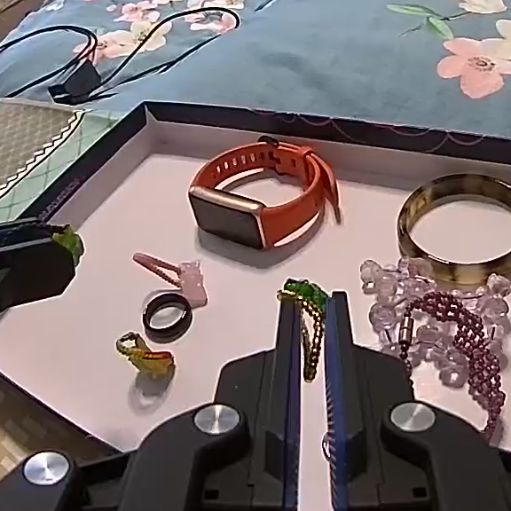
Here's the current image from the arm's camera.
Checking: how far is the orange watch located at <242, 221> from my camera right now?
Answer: 24 cm.
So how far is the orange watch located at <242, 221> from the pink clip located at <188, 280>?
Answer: 4 cm.
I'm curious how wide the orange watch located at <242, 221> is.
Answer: 7 cm.
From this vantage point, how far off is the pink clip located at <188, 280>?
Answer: 23 cm.
